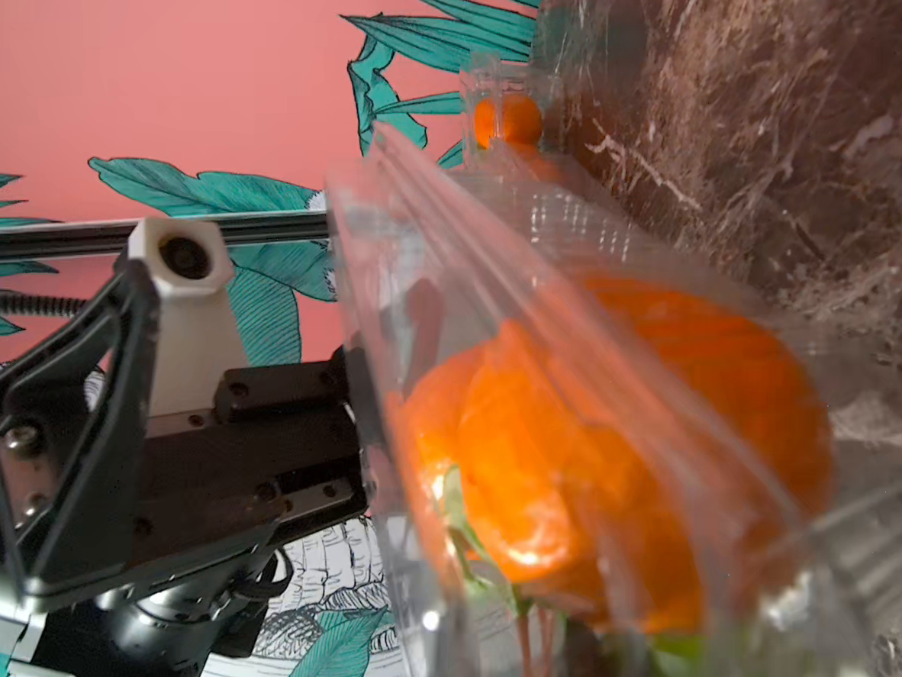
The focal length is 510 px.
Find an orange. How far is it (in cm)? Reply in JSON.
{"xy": [520, 129], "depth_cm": 43.9}
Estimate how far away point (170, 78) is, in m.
0.544
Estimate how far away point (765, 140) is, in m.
0.177
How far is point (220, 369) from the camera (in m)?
0.209
